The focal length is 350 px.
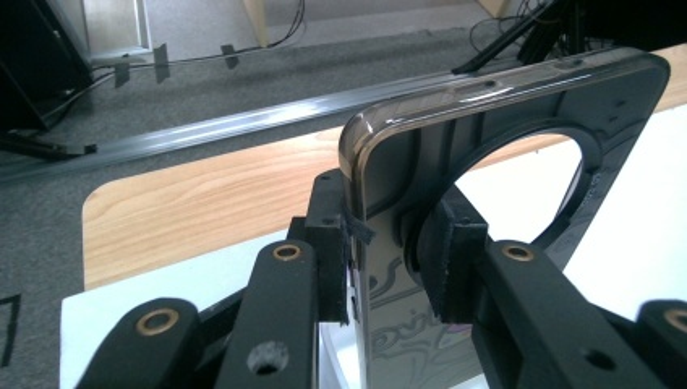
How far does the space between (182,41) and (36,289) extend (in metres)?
1.059

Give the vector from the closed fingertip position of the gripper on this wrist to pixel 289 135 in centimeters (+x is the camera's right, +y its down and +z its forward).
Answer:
(-19.8, -20.9, 111.4)

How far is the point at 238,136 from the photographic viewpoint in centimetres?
120.7

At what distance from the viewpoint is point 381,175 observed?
0.080 metres

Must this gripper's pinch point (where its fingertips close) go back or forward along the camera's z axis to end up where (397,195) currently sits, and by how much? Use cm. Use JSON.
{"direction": "back", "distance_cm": 2.7}

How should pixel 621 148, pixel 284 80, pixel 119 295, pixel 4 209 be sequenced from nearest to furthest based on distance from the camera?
1. pixel 621 148
2. pixel 119 295
3. pixel 4 209
4. pixel 284 80

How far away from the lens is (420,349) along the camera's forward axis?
13.2cm

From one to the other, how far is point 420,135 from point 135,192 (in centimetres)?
29.5

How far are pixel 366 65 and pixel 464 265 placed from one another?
4.904 ft

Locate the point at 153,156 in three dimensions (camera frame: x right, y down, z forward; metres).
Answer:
(-0.618, -0.125, 1.137)

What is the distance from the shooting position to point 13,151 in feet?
3.330

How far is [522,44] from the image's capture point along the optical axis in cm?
151.0

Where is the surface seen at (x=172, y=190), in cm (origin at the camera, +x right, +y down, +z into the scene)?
(-14.7, -0.4, 30.2)

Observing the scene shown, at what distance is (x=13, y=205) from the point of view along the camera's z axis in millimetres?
1007

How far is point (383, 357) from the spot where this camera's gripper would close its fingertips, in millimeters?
59

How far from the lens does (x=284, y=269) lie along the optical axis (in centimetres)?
7.0

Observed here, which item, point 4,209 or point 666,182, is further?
point 4,209

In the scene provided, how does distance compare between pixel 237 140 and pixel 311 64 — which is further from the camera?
pixel 311 64

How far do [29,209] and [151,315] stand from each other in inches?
50.41

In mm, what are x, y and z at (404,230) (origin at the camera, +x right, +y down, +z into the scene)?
(16, 9, 92)

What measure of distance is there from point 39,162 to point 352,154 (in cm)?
138.3

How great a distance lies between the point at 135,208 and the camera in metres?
0.291

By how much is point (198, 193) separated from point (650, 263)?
0.381m

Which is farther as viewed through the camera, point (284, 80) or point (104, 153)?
point (284, 80)

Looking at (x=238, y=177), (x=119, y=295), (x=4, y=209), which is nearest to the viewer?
(x=119, y=295)

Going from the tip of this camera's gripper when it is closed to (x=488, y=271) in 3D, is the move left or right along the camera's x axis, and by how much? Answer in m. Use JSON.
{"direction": "right", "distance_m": 0.021}

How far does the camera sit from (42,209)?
3.299 ft
